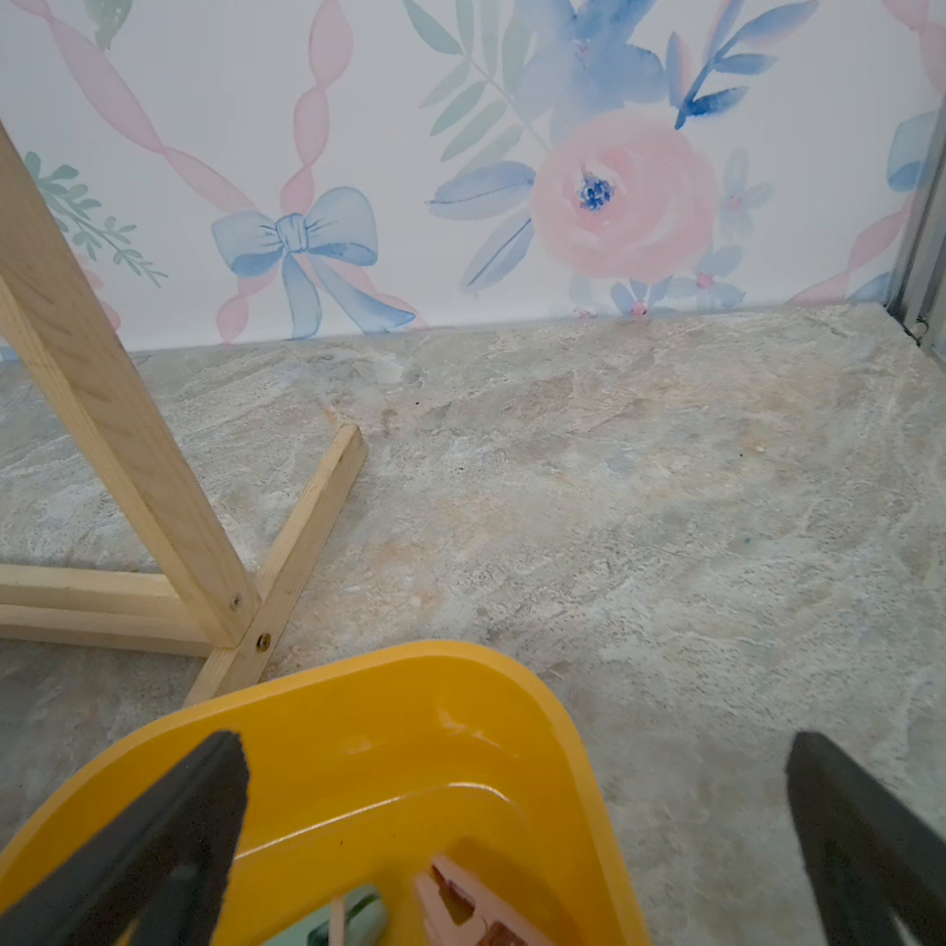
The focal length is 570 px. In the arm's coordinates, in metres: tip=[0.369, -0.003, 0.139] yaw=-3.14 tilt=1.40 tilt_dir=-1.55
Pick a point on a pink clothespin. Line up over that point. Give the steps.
Pink clothespin: at (467, 906)
Spot straight below the gripper: below the picture
Gap right in the picture ≈ -0.030 m
Gap up in the picture ≈ 0.015 m
Picture right, in the arm's axes = (cos(yaw), sin(yaw)) = (cos(-3.14), sin(-3.14)) = (-1.000, -0.002)
Picture up, in the arm's axes = (-sin(yaw), cos(yaw)) = (0.002, -1.000)
Move = gap right × picture right + gap up × picture up = -0.030 × (-1.000, -0.002) + 0.015 × (0.002, -1.000) = (0.030, -0.015) m
Goal = tip + move = (0.369, -0.003) + (0.030, -0.015) = (0.399, -0.018) m
Length of the move = √(0.030² + (-0.015)²) = 0.034 m
Lined up to begin with (within 0.02 m)? 0.034 ≥ 0.02, so no
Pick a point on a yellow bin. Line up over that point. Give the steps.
Yellow bin: at (363, 722)
Spot straight below the gripper: below the picture
Gap right in the picture ≈ -0.065 m
Gap up in the picture ≈ 0.054 m
Picture right, in the arm's axes = (cos(yaw), sin(yaw)) = (cos(-3.14), sin(-3.14)) = (-1.000, -0.002)
Picture up, in the arm's axes = (-sin(yaw), cos(yaw)) = (0.002, -1.000)
Move = gap right × picture right + gap up × picture up = -0.065 × (-1.000, -0.002) + 0.054 × (0.002, -1.000) = (0.065, -0.054) m
Goal = tip + move = (0.369, -0.003) + (0.065, -0.054) = (0.434, -0.057) m
Length of the move = √(0.065² + (-0.054)²) = 0.085 m
Lined up to begin with (within 0.02 m)? 0.085 ≥ 0.02, so no
